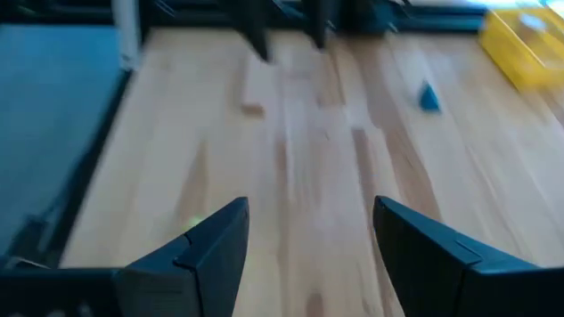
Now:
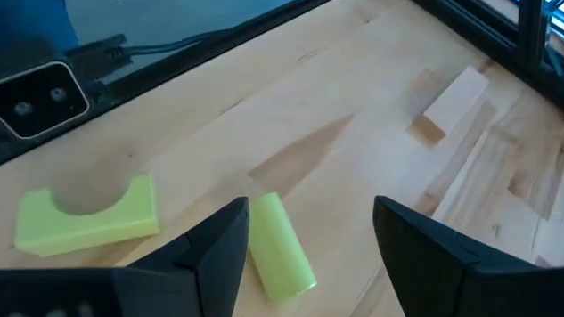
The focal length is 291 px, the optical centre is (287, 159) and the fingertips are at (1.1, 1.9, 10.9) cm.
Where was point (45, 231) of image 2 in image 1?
out of view
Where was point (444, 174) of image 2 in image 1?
[279, 126]
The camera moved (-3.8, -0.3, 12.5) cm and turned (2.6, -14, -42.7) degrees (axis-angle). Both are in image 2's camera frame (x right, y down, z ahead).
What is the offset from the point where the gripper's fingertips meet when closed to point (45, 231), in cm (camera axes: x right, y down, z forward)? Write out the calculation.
Same point in image 1: out of view, so can't triangulate
Depth by eye ≈ 14.0 cm
Right of the camera ≈ -11.8 cm
Down from the camera ≈ 3.6 cm
From the fingertips = (right, down, depth) − fingertips = (-11.8, 3.6, 14.0) − (1.1, 1.9, 10.9) = (-12.9, 1.7, 3.1) cm
Between the fingers? no
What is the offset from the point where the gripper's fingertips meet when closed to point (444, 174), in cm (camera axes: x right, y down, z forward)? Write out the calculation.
Same point in image 1: (279, 126)
Lens distortion: small
Without the rotation = (279, 126) rotated by (-2.6, 14, 42.7) degrees = (365, 167)
Parallax in x = 365 − 444 = -79 px
Pixels from centre = 365 − 287 = 78 px
Depth = (focal length × move right − pixels from centre × move ahead) / parallax = (291 × (-3.8) − 78 × 12.5) / (-79) = (-1105.8 − 975) / (-79) = -2080.8 / (-79) = 26.3 cm
Right of the camera = (x − centre x) × depth / focal length = (444 − 287) × 26.3 / 291 = 14.2 cm
Down from the camera = (y − centre y) × depth / focal length = (174 − 159) × 26.3 / 291 = 1.4 cm
From the fingertips = (right, down, depth) − fingertips = (14.2, 1.4, 26.3) − (1.1, 1.9, 10.9) = (13.1, -0.5, 15.4) cm
Between the fingers? no
